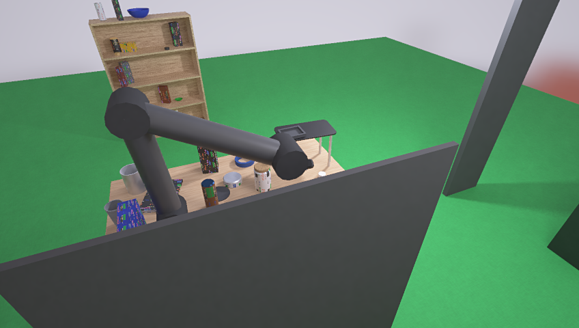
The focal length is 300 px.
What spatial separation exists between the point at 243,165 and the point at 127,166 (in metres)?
0.52

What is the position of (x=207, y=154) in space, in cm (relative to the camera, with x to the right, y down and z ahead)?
(-38.3, -4.3, 141.1)

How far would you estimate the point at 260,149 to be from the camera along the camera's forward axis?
0.86 m

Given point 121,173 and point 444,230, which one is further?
point 444,230

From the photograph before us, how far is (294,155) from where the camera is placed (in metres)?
0.86

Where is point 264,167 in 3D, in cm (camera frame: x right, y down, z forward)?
(-10.7, 1.6, 129.5)

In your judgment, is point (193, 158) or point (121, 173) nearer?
point (121, 173)

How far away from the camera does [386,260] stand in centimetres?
104.9

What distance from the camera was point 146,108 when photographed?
2.579ft

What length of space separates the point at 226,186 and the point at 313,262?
0.64 m

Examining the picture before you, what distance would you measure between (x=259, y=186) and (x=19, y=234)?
75.98 inches

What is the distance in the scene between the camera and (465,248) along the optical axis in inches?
77.24

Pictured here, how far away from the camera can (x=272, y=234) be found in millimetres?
744

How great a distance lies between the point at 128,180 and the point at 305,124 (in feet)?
2.73

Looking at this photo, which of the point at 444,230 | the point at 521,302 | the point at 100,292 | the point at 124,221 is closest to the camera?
the point at 100,292

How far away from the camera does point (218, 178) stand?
1.44 m

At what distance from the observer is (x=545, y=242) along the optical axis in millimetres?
1997
